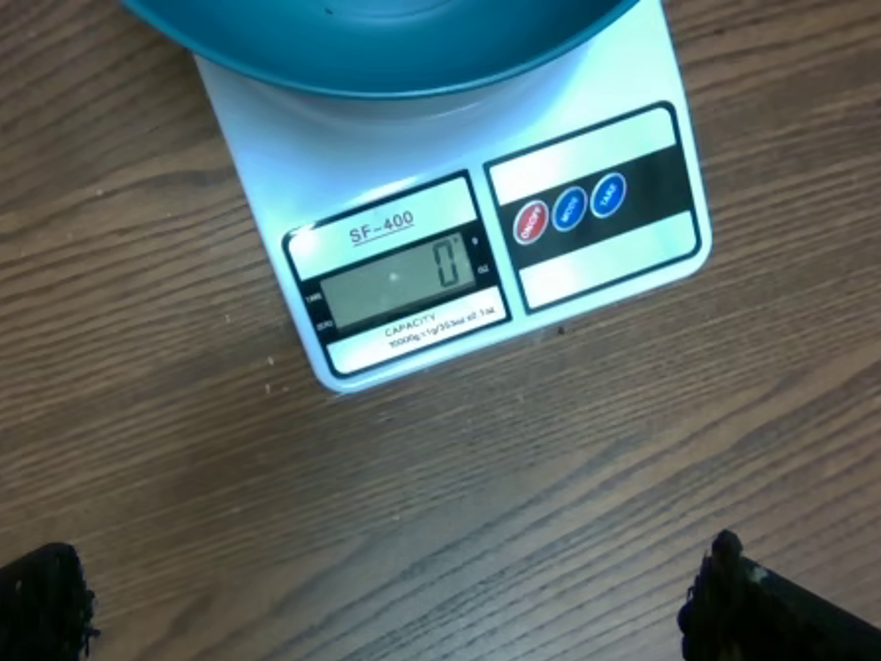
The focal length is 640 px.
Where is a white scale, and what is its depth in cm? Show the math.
Position in the image: (474, 213)
Endpoints: (260, 229), (688, 116)
Span in the image = sqrt((688 - 260)^2 + (229 - 116)^2) = 443 px
Physical span ≈ 15.2 cm
Depth = focal length * physical span / span in the image = 640 * 15.2 / 443 = 22.0 cm
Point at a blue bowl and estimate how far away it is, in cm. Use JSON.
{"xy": [335, 48], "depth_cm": 19.5}
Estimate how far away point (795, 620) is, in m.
0.07
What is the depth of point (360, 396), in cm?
25.0
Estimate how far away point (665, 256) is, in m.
0.23
